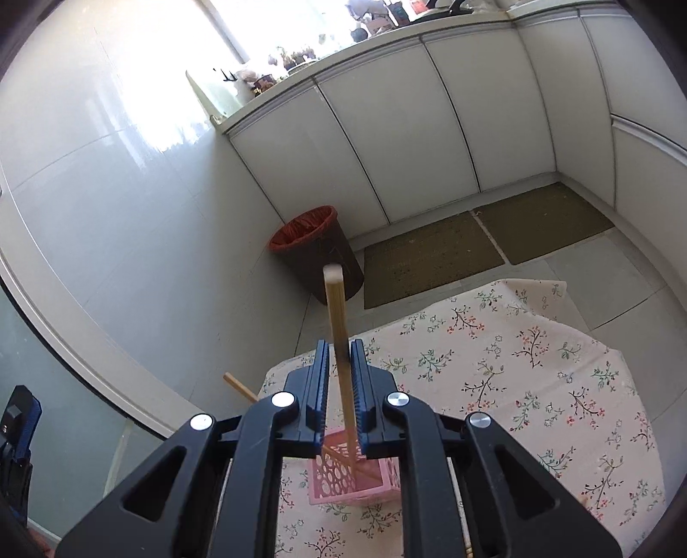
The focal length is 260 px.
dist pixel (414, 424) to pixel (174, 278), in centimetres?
63 cm
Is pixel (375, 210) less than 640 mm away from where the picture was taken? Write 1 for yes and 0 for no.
0
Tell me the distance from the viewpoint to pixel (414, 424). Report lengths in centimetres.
6 cm
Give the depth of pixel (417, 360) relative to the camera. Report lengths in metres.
0.34 m
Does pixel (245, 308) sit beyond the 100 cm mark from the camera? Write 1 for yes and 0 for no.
0
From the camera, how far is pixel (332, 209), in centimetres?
87 cm
